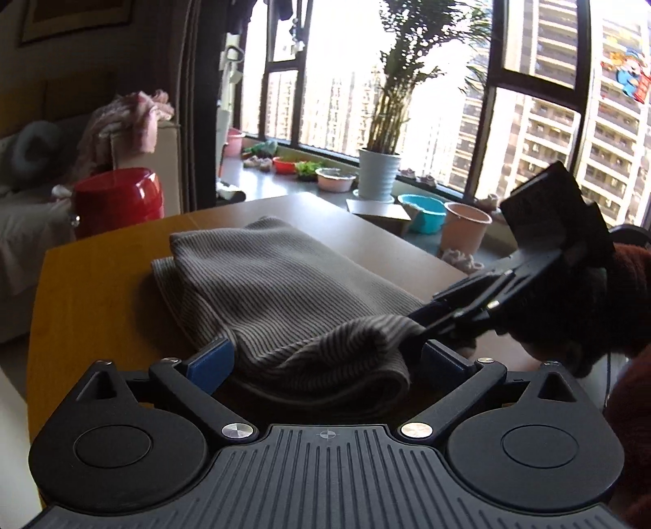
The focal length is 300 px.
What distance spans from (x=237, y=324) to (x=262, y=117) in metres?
3.86

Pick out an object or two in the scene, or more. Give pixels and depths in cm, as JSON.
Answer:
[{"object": "red round container", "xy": [118, 200], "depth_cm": 55.9}, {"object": "potted plant", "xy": [379, 173], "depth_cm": 202.8}]

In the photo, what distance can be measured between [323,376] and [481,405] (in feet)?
0.42

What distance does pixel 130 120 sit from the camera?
73.3 cm

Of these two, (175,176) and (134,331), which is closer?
(134,331)

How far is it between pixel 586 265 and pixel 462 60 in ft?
7.30

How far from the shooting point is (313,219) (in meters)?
0.52

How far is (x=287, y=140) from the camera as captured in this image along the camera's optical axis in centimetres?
329.5

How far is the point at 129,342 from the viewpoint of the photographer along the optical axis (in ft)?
0.78

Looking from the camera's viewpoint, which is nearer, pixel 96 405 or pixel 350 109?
pixel 96 405

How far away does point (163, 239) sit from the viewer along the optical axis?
40.9cm

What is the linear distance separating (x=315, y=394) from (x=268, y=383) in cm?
3.5

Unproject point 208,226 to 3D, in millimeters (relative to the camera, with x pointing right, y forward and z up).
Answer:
(-190, 462, 70)

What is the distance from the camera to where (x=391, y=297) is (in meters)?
0.31

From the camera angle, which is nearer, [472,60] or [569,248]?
[569,248]

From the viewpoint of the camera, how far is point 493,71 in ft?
5.04

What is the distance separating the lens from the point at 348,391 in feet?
0.59

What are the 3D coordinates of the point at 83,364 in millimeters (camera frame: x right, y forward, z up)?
(-220, 201, -86)
